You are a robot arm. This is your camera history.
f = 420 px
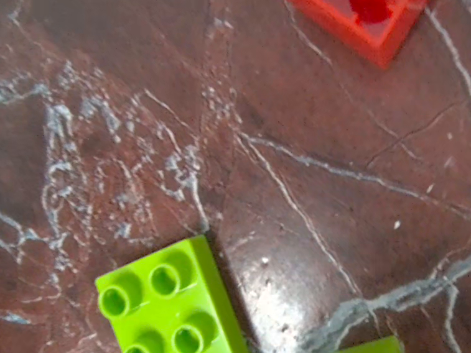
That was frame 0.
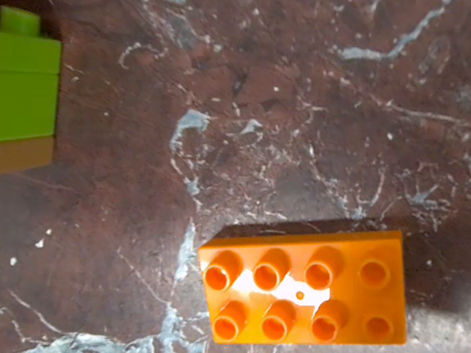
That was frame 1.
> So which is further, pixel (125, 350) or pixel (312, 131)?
It would be pixel (125, 350).
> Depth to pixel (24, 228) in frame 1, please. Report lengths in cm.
I'd say 17.7 cm.
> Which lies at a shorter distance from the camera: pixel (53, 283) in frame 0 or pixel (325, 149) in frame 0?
Pixel (325, 149) in frame 0, I think.
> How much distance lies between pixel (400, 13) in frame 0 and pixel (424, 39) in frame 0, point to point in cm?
Somewhere around 2.4 cm.
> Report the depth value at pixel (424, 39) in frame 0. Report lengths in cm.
Pixel (424, 39) in frame 0 sits about 10.2 cm away.
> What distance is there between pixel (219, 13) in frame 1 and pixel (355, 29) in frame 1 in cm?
About 4.0 cm apart.
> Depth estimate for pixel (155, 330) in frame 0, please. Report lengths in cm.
Maybe 12.3 cm.
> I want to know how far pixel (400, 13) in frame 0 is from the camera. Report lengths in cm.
About 8.3 cm.
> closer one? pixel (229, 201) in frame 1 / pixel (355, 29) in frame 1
pixel (355, 29) in frame 1
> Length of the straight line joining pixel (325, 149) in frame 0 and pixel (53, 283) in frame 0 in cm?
roughly 9.5 cm
